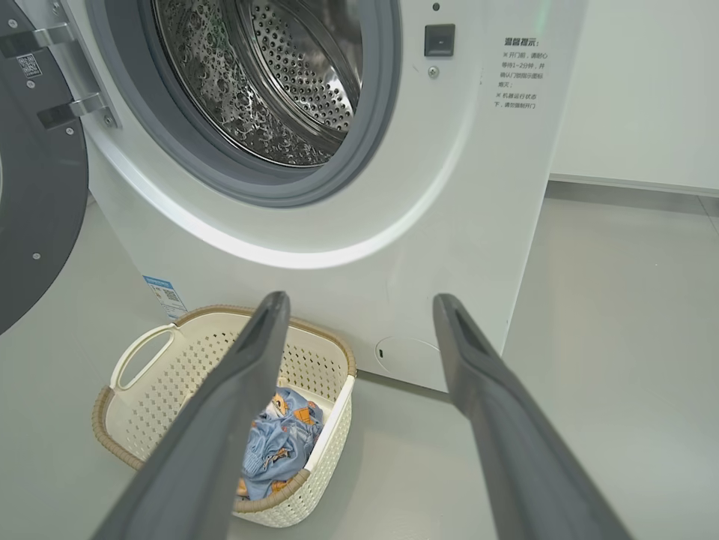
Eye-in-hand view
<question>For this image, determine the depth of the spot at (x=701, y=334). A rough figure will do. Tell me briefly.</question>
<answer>The camera sees the spot at (x=701, y=334) at a depth of 59 centimetres.</answer>
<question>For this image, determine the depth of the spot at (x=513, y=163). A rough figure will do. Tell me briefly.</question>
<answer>The camera sees the spot at (x=513, y=163) at a depth of 28 centimetres.</answer>
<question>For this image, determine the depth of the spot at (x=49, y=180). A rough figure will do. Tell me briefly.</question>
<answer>The camera sees the spot at (x=49, y=180) at a depth of 31 centimetres.</answer>
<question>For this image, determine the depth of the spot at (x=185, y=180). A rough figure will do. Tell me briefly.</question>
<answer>The camera sees the spot at (x=185, y=180) at a depth of 43 centimetres.</answer>
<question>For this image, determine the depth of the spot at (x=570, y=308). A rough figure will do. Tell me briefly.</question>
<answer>The camera sees the spot at (x=570, y=308) at a depth of 65 centimetres.</answer>
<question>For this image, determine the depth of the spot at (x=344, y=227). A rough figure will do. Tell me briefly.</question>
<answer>The camera sees the spot at (x=344, y=227) at a depth of 40 centimetres.</answer>
